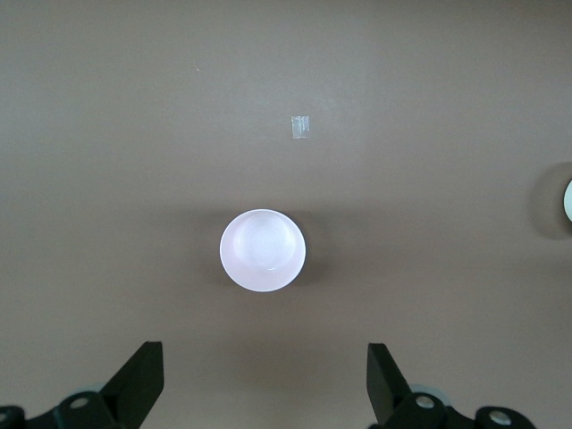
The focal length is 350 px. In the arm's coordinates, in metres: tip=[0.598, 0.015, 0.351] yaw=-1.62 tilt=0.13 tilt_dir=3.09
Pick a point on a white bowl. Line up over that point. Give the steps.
White bowl: pixel (263, 246)
Spot straight below the gripper: (281, 206)
Offset right in the picture ~ -0.029 m
Offset up in the picture ~ -0.059 m
Picture right, in the arm's axes = (cos(yaw), sin(yaw)) = (cos(-1.62), sin(-1.62)) = (-0.049, -0.999)
Picture up, in the arm's axes = (-sin(yaw), cos(yaw)) = (0.999, -0.049)
Move = offset right * picture right + offset up * picture up = -0.029 * (-0.049, -0.999) + (-0.059) * (0.999, -0.049) = (-0.058, 0.032) m
Target = tip + move = (0.598, 0.015) + (-0.058, 0.032) = (0.540, 0.047) m
Distance to move = sqrt((-0.058)**2 + 0.032**2) = 0.066 m
Lined up before moving (within 0.02 m)? 0.066 >= 0.02, so no
